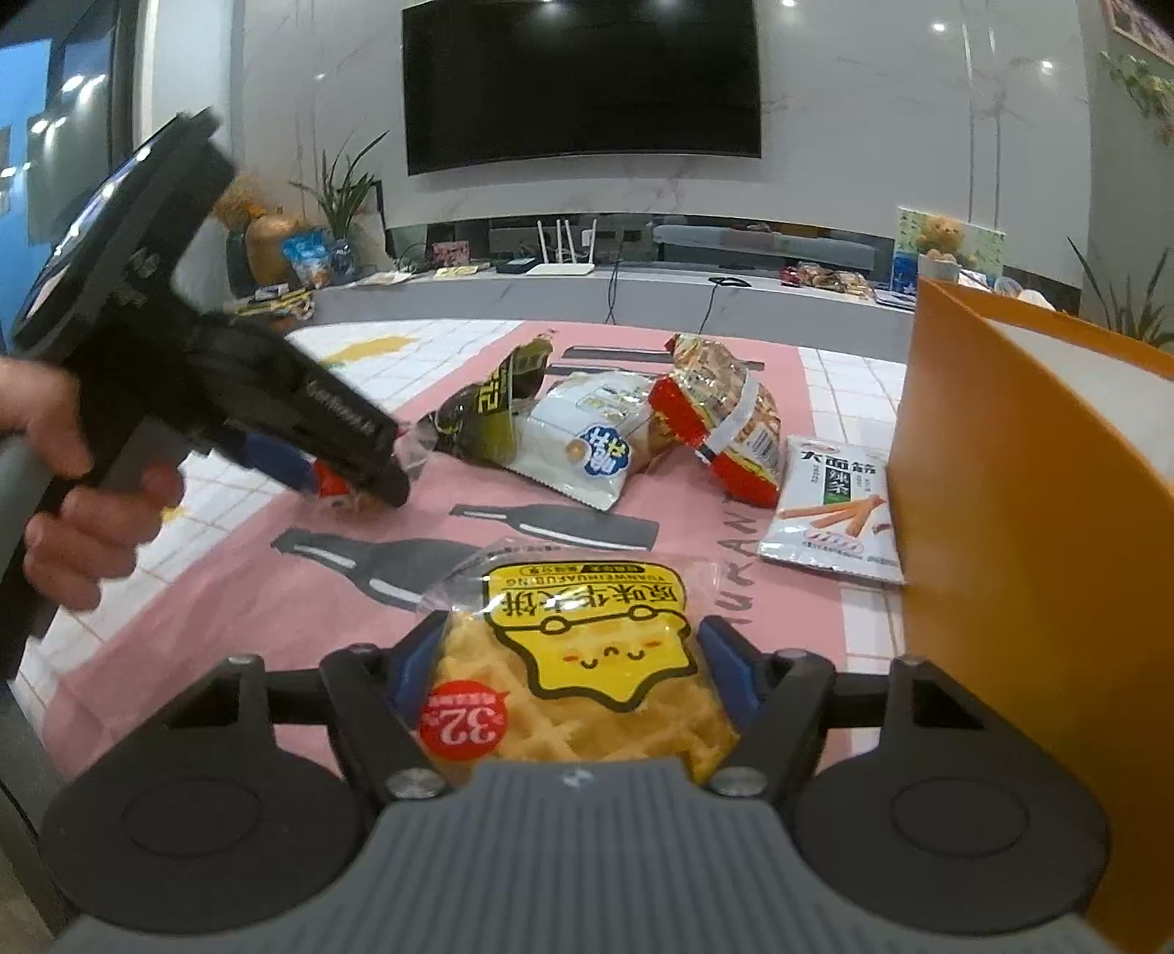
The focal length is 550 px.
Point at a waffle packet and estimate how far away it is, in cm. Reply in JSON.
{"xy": [569, 654], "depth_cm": 10.8}
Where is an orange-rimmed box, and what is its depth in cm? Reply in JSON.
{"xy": [1033, 518], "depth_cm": 8.8}
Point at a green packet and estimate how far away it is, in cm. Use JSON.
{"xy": [475, 422], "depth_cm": 28.9}
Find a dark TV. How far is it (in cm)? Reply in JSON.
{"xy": [499, 78], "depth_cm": 135.6}
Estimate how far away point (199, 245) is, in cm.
190.2
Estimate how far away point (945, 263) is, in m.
1.20
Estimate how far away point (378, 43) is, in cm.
142.2
